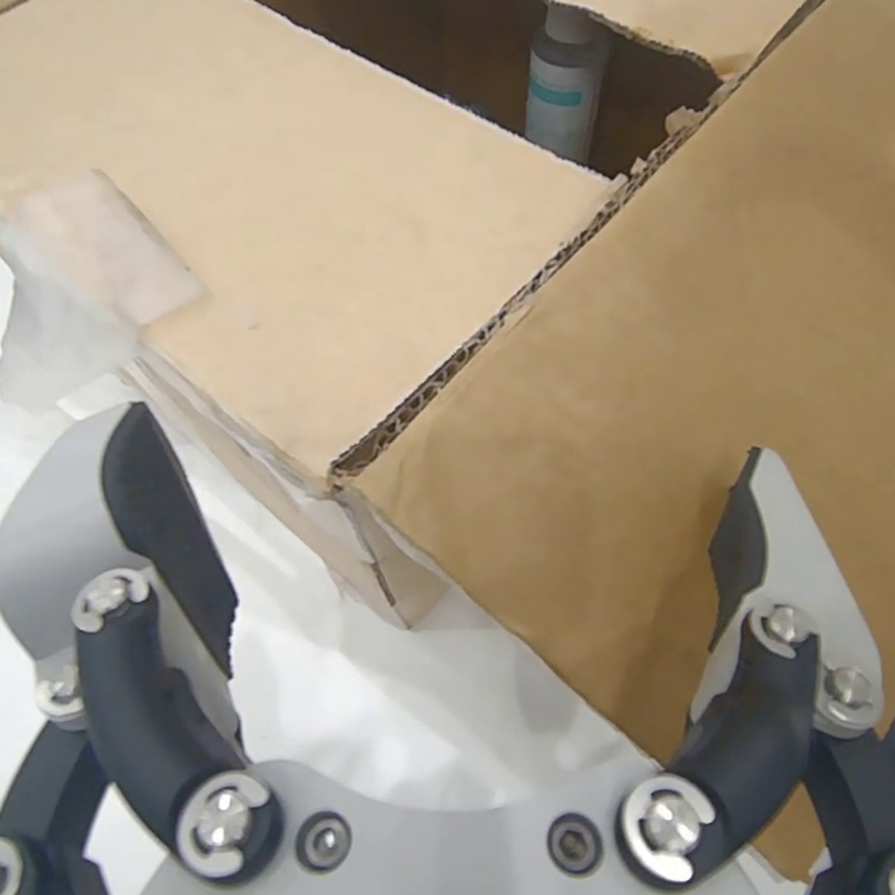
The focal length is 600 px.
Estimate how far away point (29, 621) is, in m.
0.077
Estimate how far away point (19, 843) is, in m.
0.064
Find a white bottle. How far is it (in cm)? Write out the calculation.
Position in the image: (564, 89)
Opposite edges: (527, 78), (600, 91)
Size in pixels = √((600 - 527)² + (91 - 78)²) = 74 px
True size ≈ 3.8 cm
Depth = focal length · true size / size in pixels = 600 · 3.8 / 74 = 30.8 cm
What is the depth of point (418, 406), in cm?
13.5
